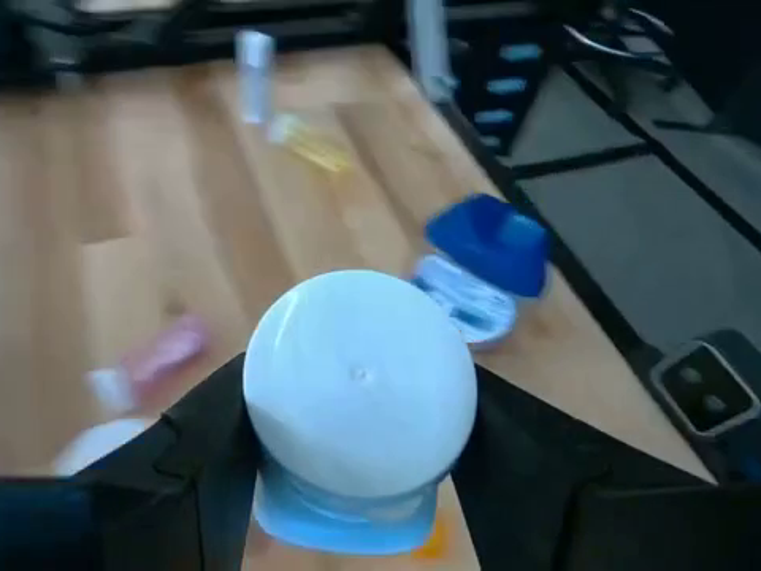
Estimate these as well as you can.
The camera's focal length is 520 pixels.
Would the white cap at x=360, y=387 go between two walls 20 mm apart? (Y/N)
N

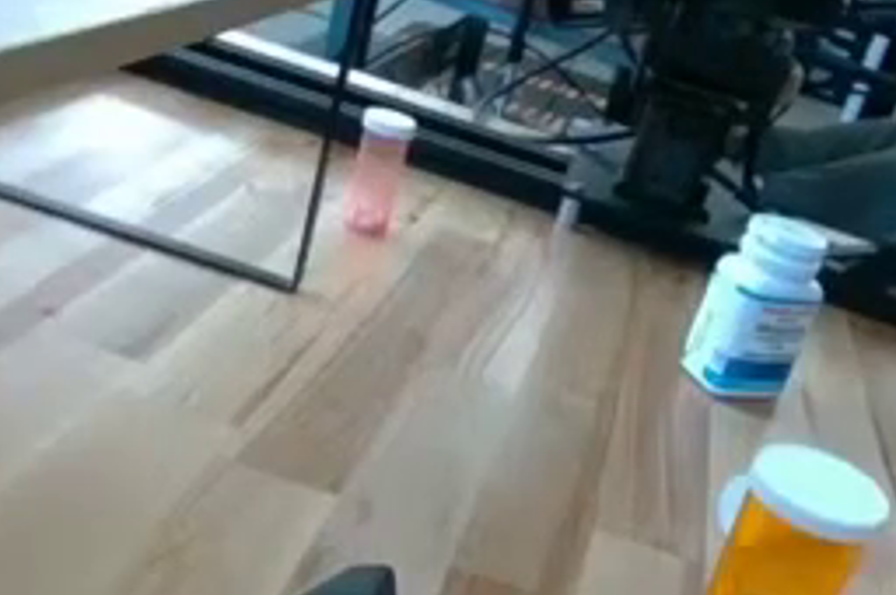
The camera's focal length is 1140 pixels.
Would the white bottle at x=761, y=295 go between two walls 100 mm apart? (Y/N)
Y

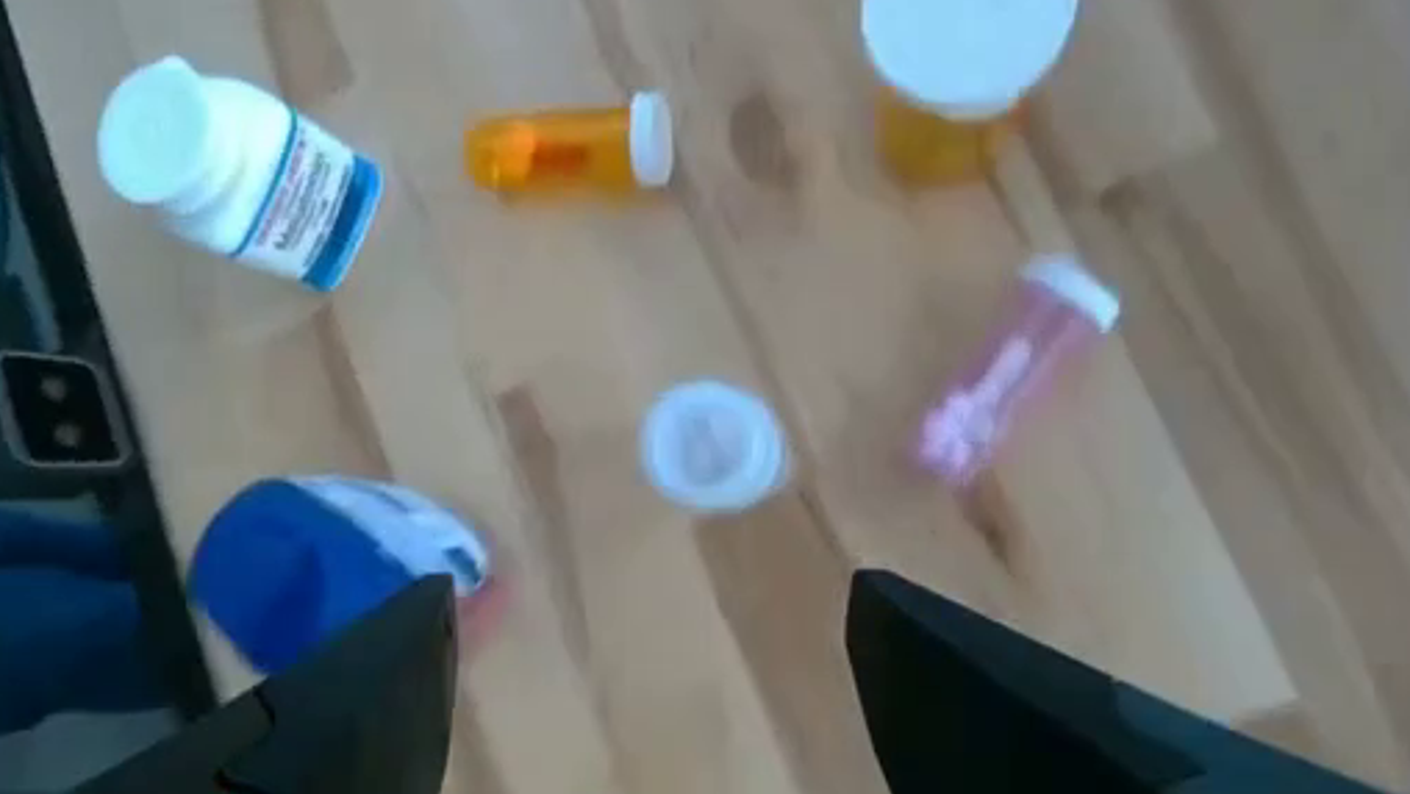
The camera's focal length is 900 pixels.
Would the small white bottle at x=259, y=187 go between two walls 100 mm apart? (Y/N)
Y

